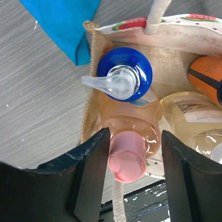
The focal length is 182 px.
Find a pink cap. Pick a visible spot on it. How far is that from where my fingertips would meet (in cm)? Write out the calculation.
Where the fingertips would meet: at (135, 132), depth ≈ 14.9 cm
Pink cap: at (127, 163), depth ≈ 13.4 cm
Forward = object depth - fingertip depth = 13.4 - 14.9 = -1.5 cm
Right of the fingertips ≈ -0.6 cm
Down from the fingertips ≈ 2.1 cm
Distance = √(forward² + right² + down²) = √((-1.5)² + (-0.6)² + 2.1²) = 2.6 cm
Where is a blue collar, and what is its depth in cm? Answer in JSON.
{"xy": [114, 57], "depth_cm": 17.1}
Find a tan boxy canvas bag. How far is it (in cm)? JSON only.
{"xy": [88, 115], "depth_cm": 18.1}
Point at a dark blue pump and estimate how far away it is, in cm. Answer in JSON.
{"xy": [216, 78], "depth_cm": 20.3}
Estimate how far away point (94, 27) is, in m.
0.149
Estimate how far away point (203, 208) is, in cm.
6.2
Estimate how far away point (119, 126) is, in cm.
16.3
